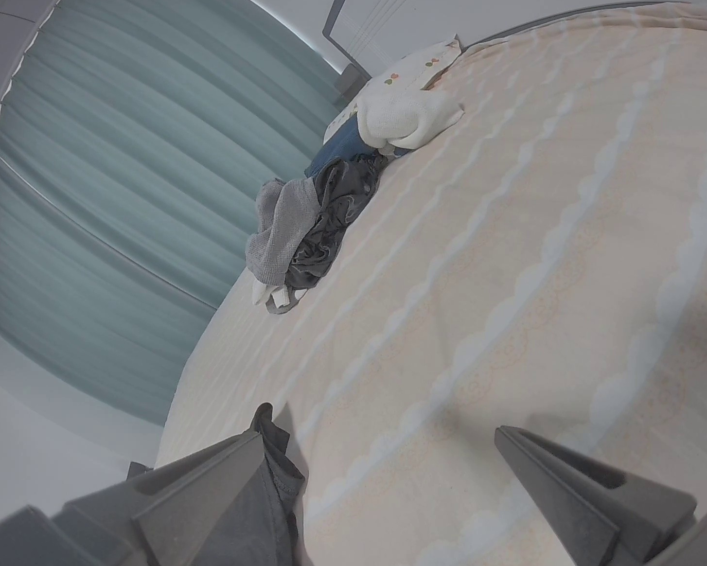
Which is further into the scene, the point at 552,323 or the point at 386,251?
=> the point at 386,251
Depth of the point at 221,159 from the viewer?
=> approximately 1339mm
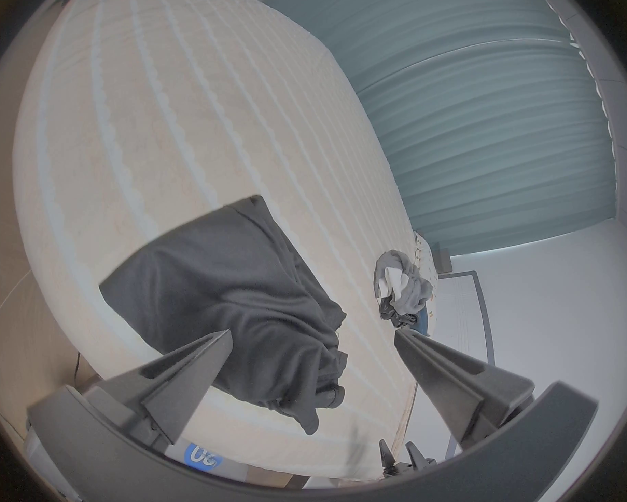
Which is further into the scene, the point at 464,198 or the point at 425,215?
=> the point at 425,215
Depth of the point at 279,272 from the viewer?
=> approximately 190mm
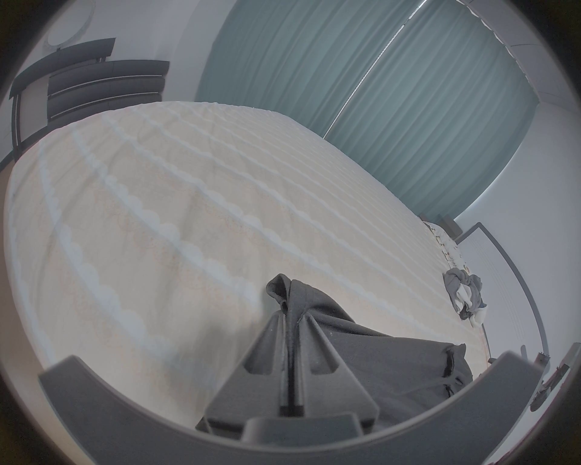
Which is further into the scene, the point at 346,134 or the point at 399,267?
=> the point at 346,134
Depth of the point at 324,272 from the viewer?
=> approximately 195mm
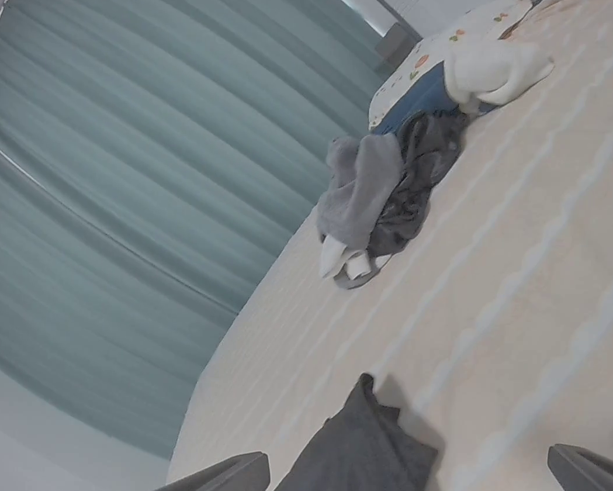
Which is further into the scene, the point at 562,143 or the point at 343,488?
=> the point at 562,143
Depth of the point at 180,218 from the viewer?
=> approximately 1700mm
